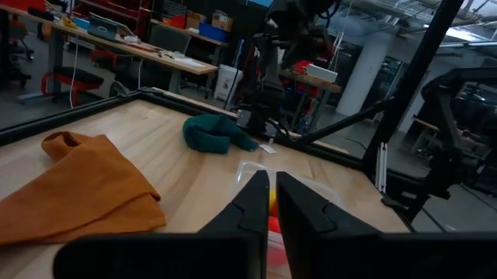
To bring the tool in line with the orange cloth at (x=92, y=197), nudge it left.
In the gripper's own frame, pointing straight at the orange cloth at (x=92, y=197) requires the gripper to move down.
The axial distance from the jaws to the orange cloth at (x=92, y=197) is 17 cm.
